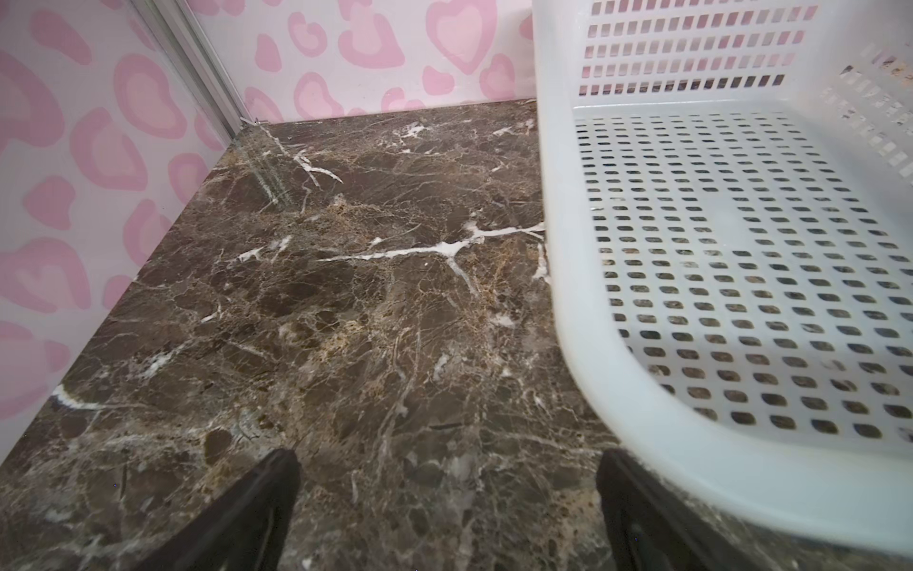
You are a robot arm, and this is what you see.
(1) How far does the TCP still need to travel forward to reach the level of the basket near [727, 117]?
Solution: Approx. 0.249 meters
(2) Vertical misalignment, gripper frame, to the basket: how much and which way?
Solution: Up 0.083 meters
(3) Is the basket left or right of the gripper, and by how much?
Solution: Right 0.246 meters
